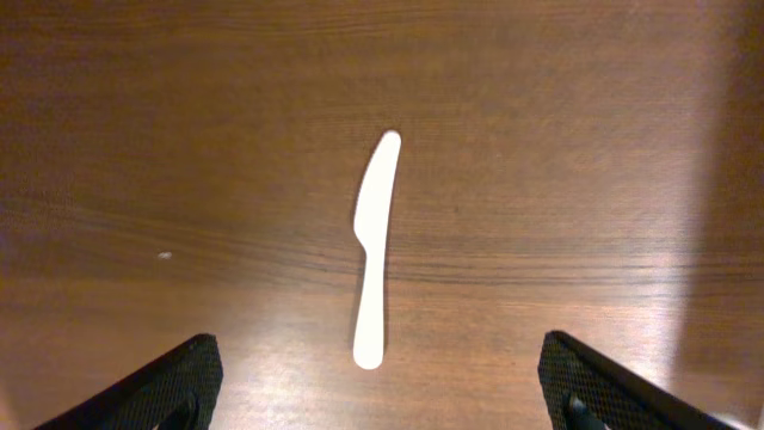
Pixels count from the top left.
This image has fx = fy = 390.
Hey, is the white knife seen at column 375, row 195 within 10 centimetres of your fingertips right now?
no

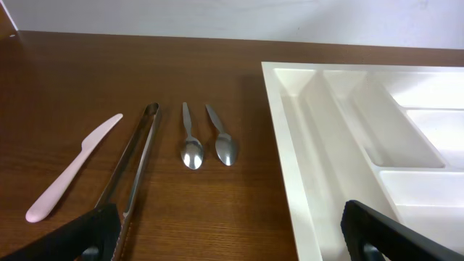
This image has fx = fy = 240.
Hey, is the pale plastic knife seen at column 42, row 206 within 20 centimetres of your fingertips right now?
no

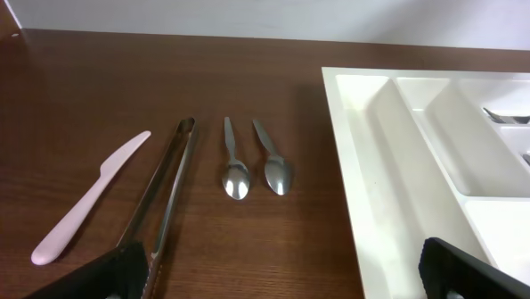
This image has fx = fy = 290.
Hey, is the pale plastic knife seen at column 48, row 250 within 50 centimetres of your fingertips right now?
yes

